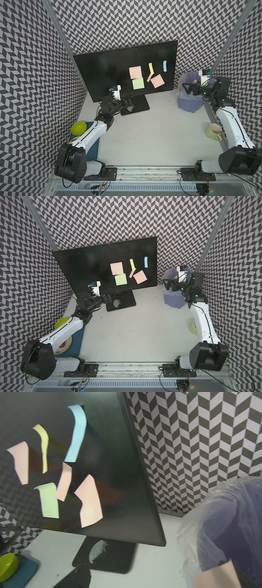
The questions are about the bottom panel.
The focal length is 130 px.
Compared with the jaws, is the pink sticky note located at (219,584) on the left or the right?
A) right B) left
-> A
